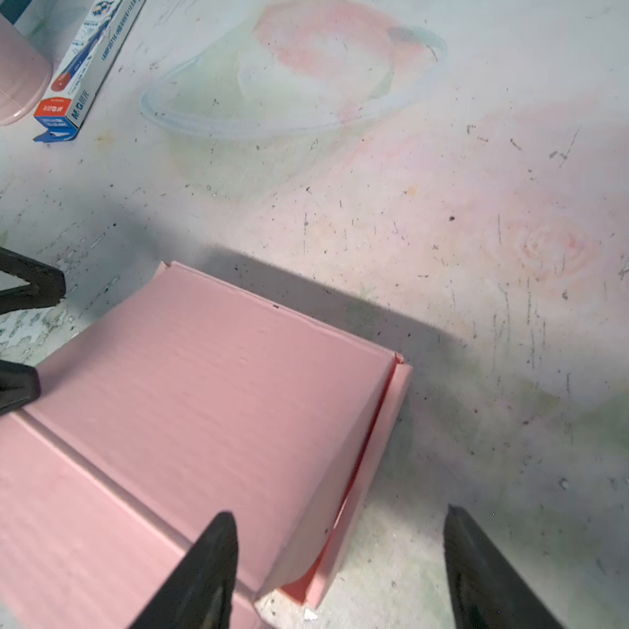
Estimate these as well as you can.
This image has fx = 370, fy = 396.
Q: lateral offset of the box located at (x=200, y=384) from the end effector's fingertips. Say it as you would aloud.
Left by fifty-five millimetres
please estimate depth for the box located at (x=200, y=384)
Say it as you would aloud.
One hundred fifty-five millimetres
